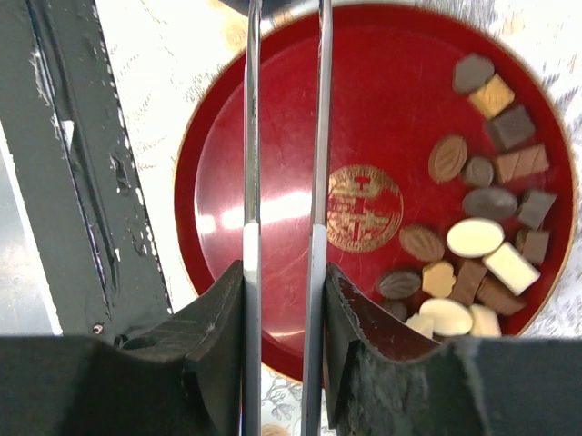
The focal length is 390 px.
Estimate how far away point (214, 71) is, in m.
0.328
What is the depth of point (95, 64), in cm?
34.4
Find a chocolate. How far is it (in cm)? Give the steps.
Pixel: (526, 163)
Opposite edges: (495, 171), (546, 156)
Apparent size = √((546 − 495)² + (171 − 156)²) = 53 px
Actual size ≈ 3.6 cm
Depth = focal length × actual size / apparent size = 390 × 3.6 / 53 = 26.5 cm
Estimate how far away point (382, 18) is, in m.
0.288
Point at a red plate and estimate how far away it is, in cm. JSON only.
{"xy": [400, 44], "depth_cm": 29.8}
